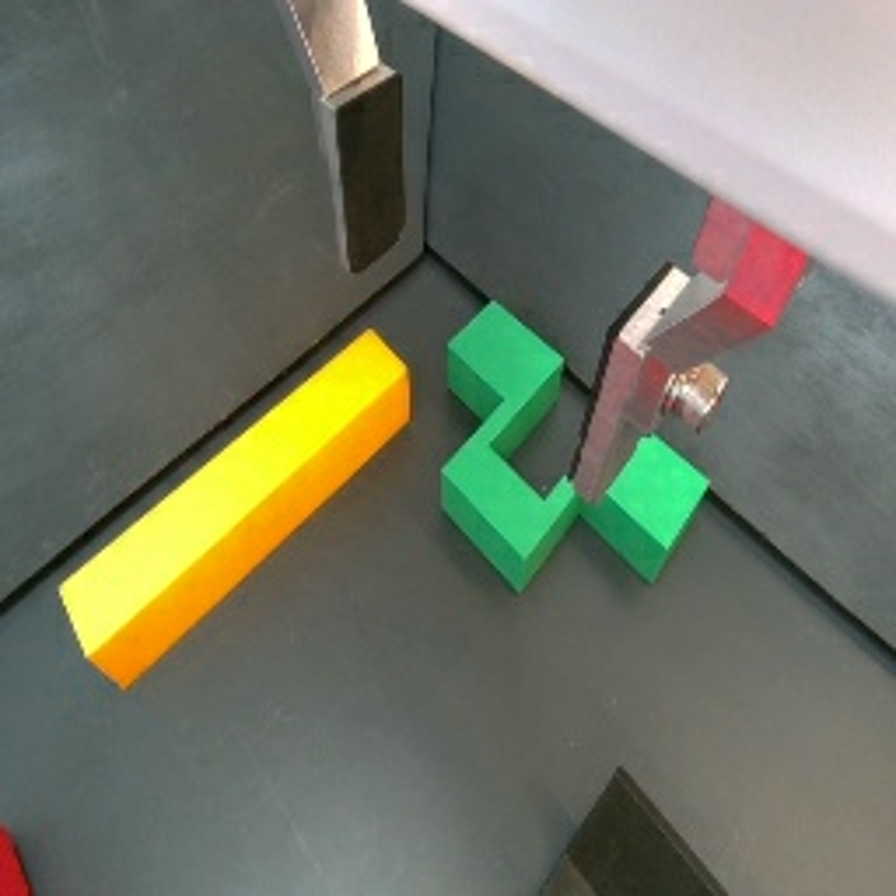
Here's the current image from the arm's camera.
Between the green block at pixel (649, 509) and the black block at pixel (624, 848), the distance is 5.0 inches.
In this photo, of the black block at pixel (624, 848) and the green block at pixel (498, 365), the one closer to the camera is the black block.
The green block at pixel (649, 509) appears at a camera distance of 11.5 inches.
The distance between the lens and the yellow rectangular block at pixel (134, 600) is 10.4 inches.
